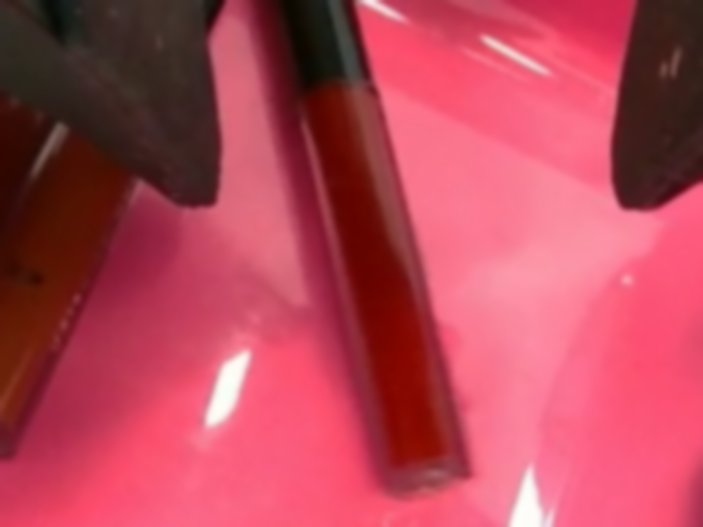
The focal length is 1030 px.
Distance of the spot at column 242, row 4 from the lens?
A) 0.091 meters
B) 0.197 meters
B) 0.197 meters
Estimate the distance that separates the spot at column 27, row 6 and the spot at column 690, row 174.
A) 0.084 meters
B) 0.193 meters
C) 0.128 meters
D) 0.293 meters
A) 0.084 meters
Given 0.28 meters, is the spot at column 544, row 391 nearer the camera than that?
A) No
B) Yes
B) Yes
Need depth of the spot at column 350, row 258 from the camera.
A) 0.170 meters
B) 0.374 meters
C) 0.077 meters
A) 0.170 meters
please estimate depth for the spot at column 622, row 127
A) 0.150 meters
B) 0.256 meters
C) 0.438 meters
A) 0.150 meters
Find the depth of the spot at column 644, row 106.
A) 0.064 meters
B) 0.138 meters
B) 0.138 meters
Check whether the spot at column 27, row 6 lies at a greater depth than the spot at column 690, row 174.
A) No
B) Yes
A) No
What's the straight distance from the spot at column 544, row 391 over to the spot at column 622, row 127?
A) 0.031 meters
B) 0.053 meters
B) 0.053 meters
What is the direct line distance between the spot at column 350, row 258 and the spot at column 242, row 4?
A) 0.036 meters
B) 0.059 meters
B) 0.059 meters
